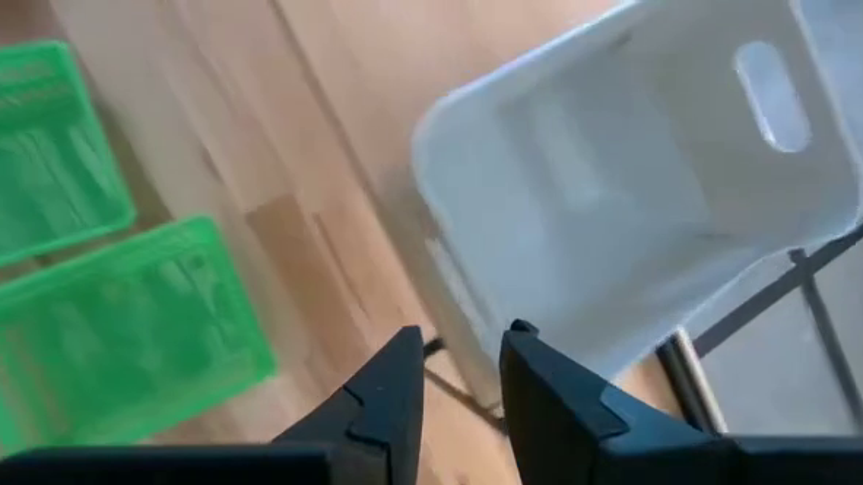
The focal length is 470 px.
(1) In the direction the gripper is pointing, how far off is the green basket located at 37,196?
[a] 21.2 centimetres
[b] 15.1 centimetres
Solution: [a] 21.2 centimetres
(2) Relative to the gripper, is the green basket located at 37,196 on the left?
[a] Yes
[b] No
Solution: [a] Yes
